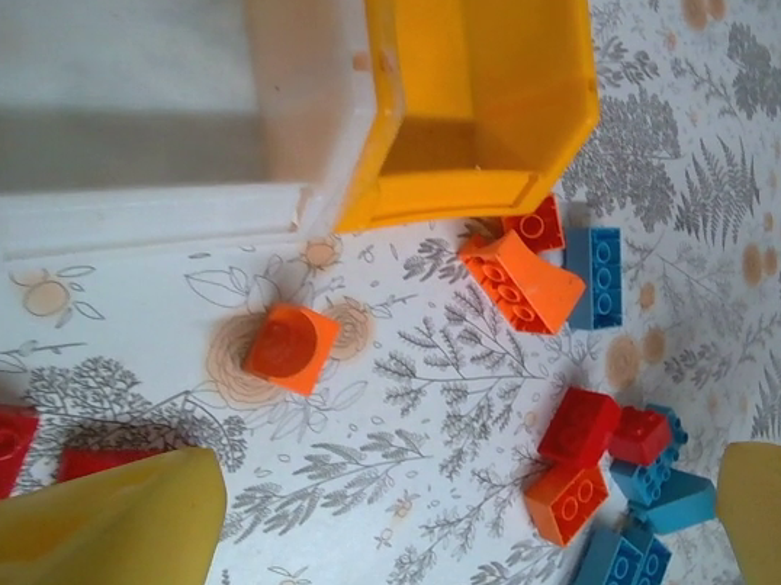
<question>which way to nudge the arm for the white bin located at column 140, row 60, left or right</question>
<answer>left</answer>
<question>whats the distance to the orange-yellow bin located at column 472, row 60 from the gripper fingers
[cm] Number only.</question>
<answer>26.1</answer>
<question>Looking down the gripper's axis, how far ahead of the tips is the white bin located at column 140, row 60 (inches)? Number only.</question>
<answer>6.1</answer>
